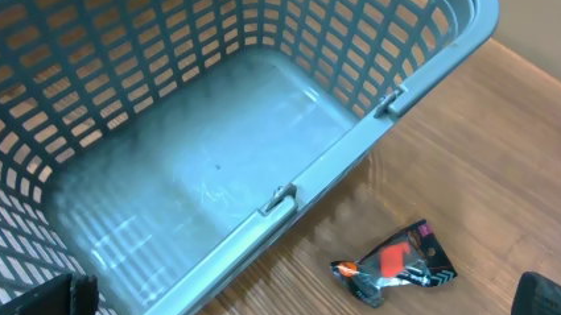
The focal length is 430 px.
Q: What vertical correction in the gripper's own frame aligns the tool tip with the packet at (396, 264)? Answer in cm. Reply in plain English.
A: The up/down offset of the packet at (396, 264) from the tool axis, in the end effector's frame, is 26.0 cm down.
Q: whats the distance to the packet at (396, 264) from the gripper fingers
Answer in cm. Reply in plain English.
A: The gap from the gripper tips to the packet at (396, 264) is around 41.4 cm.
